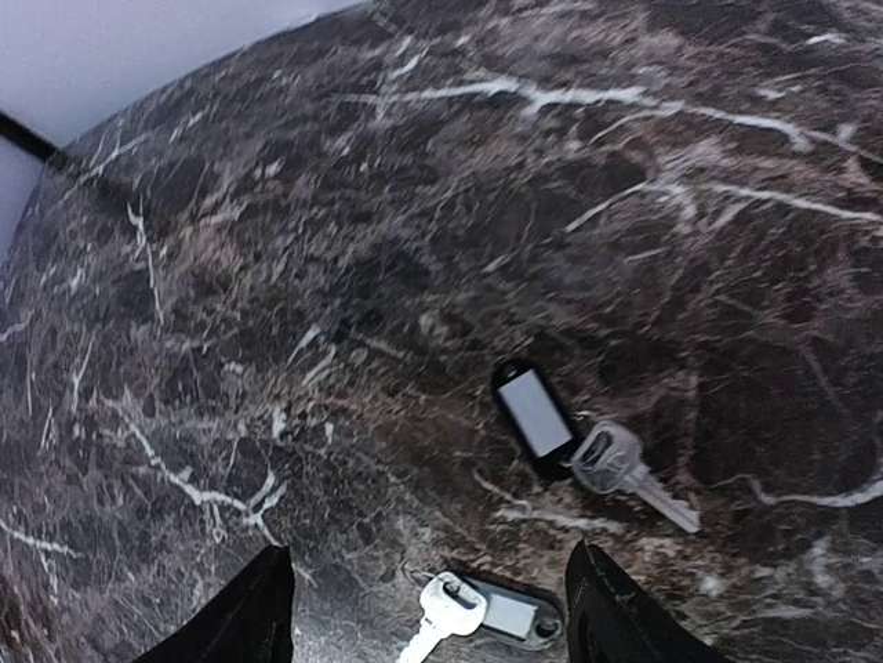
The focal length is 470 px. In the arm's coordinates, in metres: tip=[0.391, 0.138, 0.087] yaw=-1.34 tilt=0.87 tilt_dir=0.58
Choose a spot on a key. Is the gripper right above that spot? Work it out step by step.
Key: pixel (609, 463)
Spot straight below the gripper: (510, 542)
Gap right in the image: about 0.037 m
Gap up in the image: about 0.026 m
Image right, in the arm's axes = (cos(yaw), sin(yaw)) = (cos(-1.34), sin(-1.34)) = (0.229, -0.973)
Image up, in the arm's axes = (-sin(yaw), cos(yaw)) = (0.973, 0.229)
Move = gap right * image right + gap up * image up = 0.037 * (0.229, -0.973) + 0.026 * (0.973, 0.229) = (0.034, -0.030) m
Goal = tip + move = (0.391, 0.138) + (0.034, -0.030) = (0.425, 0.108) m
Length of the move = sqrt(0.034^2 + (-0.030)^2) = 0.045 m
Lined up (within 0.02 m)? 0.045 >= 0.02, so no
